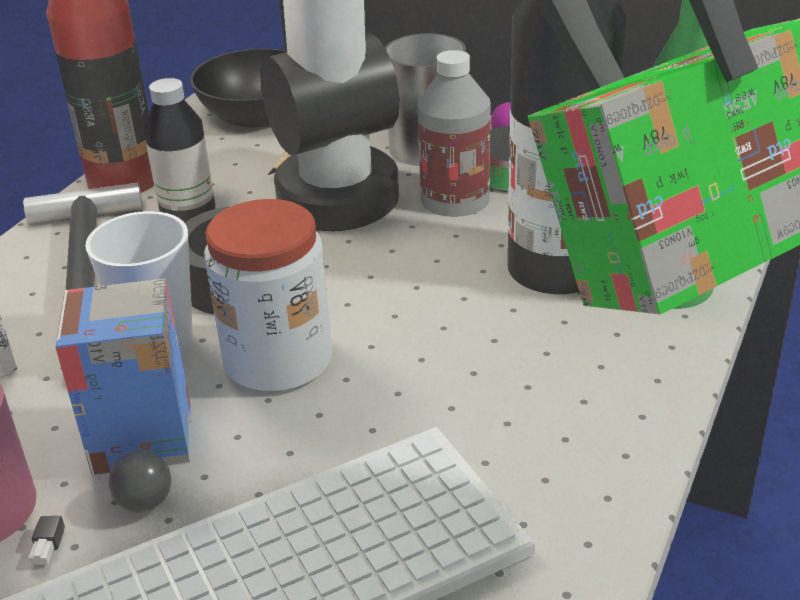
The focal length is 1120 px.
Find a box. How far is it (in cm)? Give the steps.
Pixel: (124, 372)
Endpoints: (105, 286), (137, 449)
Size in the image = sqrt((137 - 105)**2 + (449 - 286)**2) = 166 px
Actual size ~ 11.9 cm
Distance = focal length * actual size / size in the image = 1120 * 11.9 / 166 = 80.3 cm
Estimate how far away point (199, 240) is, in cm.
99.9
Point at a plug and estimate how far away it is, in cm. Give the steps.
Pixel: (46, 539)
Endpoints: (37, 564), (54, 516)
Size in the image = sqrt((54 - 37)**2 + (564 - 516)**2) = 51 px
Actual size ~ 3.5 cm
Distance = focal length * actual size / size in the image = 1120 * 3.5 / 51 = 76.9 cm
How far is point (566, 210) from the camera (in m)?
0.570
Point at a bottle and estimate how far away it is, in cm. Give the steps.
Pixel: (177, 153)
Endpoints: (148, 155), (205, 144)
Size in the image = sqrt((205 - 148)**2 + (155 - 144)**2) = 58 px
Actual size ~ 5.4 cm
Distance = focal length * actual size / size in the image = 1120 * 5.4 / 58 = 104.3 cm
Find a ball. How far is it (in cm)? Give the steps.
Pixel: (139, 481)
Endpoints: (108, 481), (170, 481)
Size in the image = 170 - 108 = 62 px
Actual size ~ 4.1 cm
Distance = focal length * actual size / size in the image = 1120 * 4.1 / 62 = 74.1 cm
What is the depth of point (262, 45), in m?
3.126
